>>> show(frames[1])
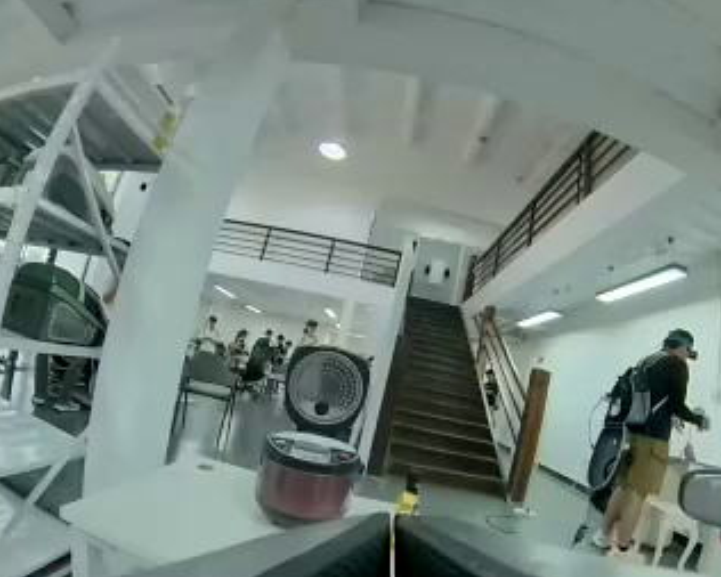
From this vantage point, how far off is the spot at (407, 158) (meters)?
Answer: Roughly 6.62 m.
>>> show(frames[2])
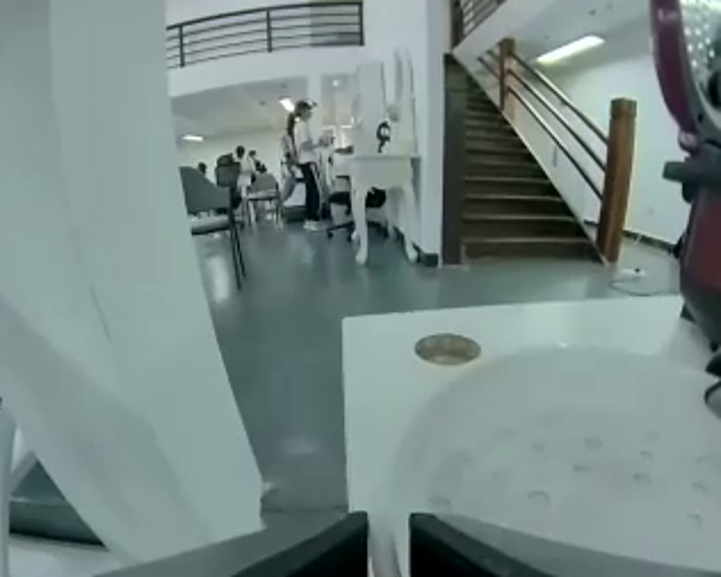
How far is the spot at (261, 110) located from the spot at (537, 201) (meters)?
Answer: Roughly 4.30 m.
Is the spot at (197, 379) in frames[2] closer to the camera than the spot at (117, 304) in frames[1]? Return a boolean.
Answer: True
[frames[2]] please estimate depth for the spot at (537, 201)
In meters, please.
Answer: Roughly 2.77 m.
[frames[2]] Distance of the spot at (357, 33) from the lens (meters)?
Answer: Roughly 4.75 m.
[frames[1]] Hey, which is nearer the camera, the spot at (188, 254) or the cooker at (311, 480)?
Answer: The cooker at (311, 480).
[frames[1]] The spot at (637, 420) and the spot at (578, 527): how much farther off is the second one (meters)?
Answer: Roughly 0.30 m.
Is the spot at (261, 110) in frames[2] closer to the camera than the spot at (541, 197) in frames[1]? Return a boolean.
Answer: False
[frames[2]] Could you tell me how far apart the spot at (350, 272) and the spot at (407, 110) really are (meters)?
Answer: Roughly 1.24 m.
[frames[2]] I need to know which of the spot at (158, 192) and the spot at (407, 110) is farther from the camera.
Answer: The spot at (407, 110).
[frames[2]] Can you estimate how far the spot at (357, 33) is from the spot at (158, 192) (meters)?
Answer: Roughly 5.74 m.
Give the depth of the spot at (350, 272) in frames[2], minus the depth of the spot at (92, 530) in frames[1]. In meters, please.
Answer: 1.96 m.
